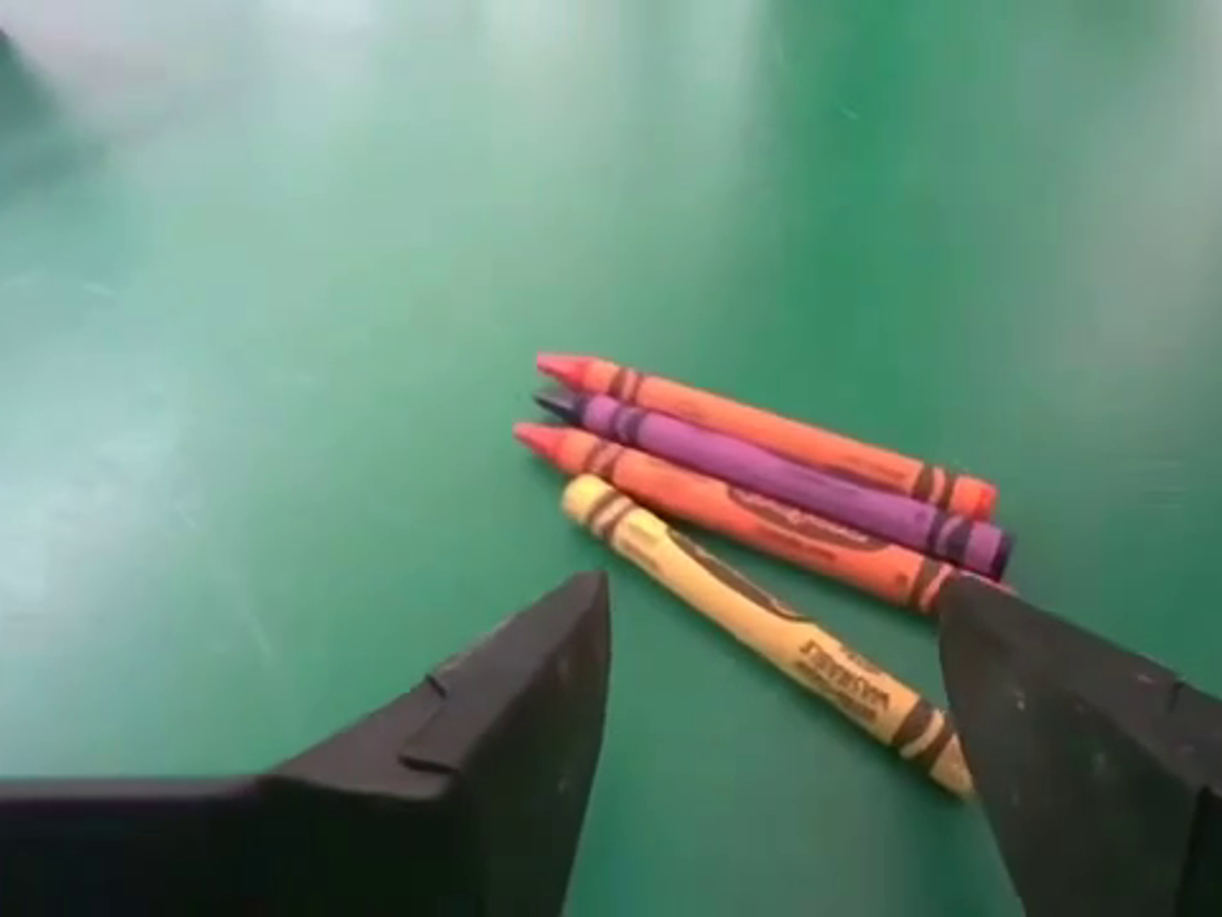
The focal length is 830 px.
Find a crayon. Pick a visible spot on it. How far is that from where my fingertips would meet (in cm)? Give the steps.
Where the fingertips would meet: at (778, 610), depth: about 11.0 cm
Crayon: at (884, 469), depth: about 14.4 cm
Ahead = object depth - fingertip depth = 14.4 - 11.0 = 3.4 cm
Right of the fingertips: about 2.2 cm
Down from the fingertips: about -1.8 cm
Total distance = sqrt(ahead^2 + right^2 + down^2) = sqrt(3.4^2 + 2.2^2 + (-1.8)^2) = 4.4 cm
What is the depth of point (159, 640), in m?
0.132
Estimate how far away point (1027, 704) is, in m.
0.082
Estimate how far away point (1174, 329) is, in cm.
17.8
